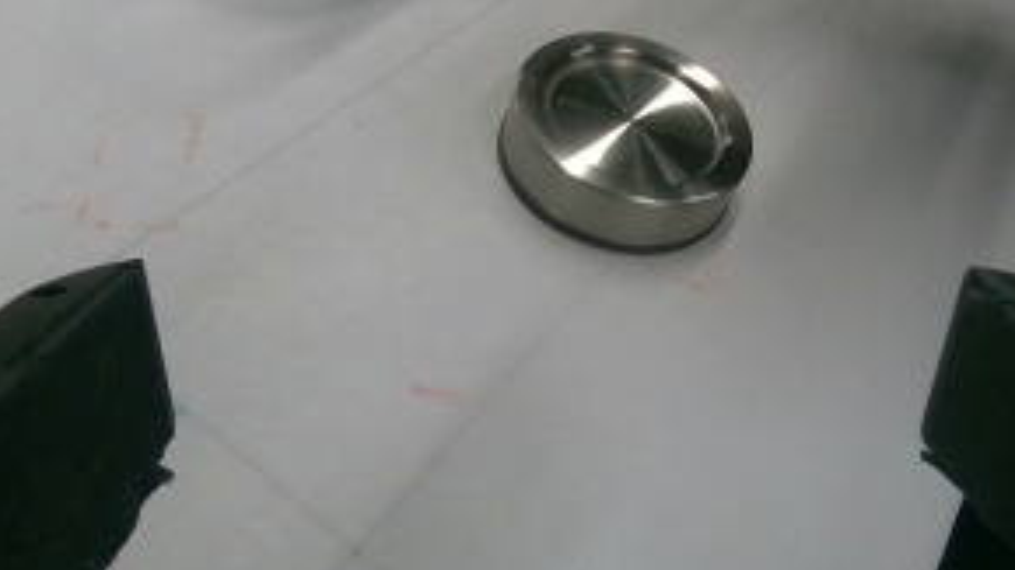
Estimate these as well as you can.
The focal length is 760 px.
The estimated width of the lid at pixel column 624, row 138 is 6.8 centimetres.
